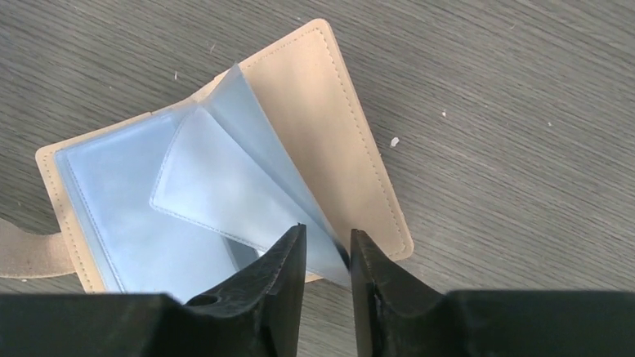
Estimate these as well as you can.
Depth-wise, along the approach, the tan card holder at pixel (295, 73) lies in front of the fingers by 2 in.
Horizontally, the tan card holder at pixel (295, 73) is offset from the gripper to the left.
